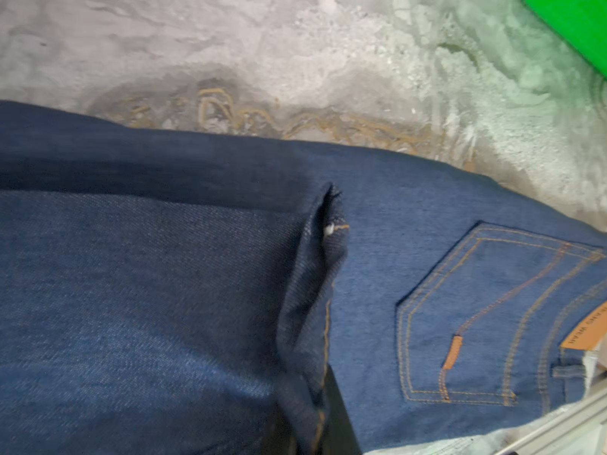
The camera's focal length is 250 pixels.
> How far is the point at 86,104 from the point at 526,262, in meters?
Going straight from the point at 86,104 to the point at 526,262 covers 0.281 m.
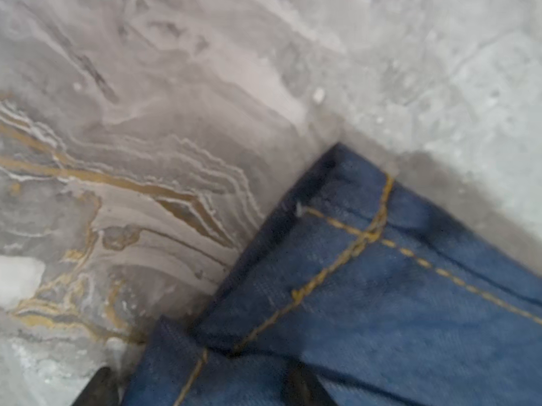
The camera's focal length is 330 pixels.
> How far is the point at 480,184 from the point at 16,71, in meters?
Going straight from the point at 480,184 to the point at 16,71 covers 0.109 m.
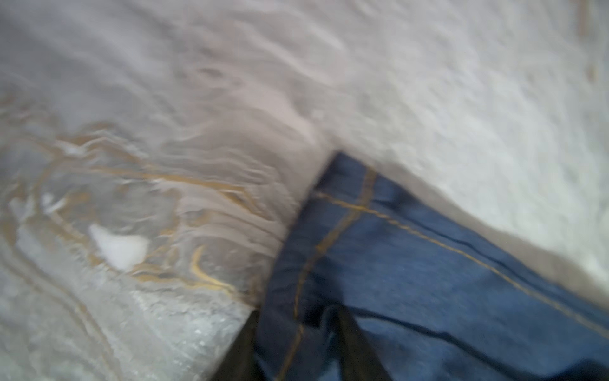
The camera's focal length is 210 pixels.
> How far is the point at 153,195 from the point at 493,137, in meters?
Going straight from the point at 153,195 to the point at 493,137 covers 0.121 m.
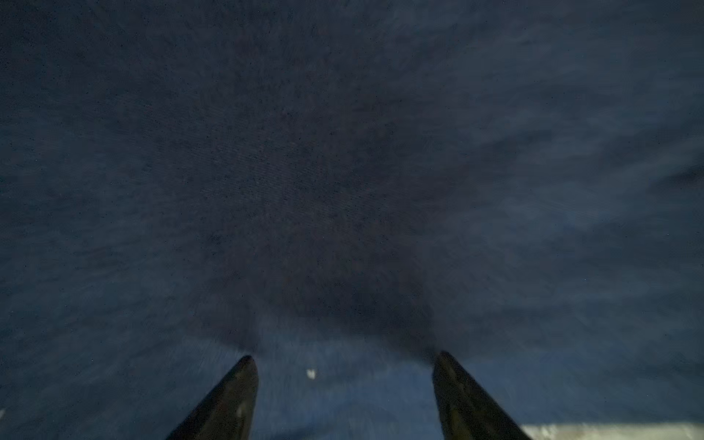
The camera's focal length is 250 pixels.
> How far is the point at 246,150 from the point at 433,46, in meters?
Going straight from the point at 246,150 to the point at 433,46 covers 0.070 m.
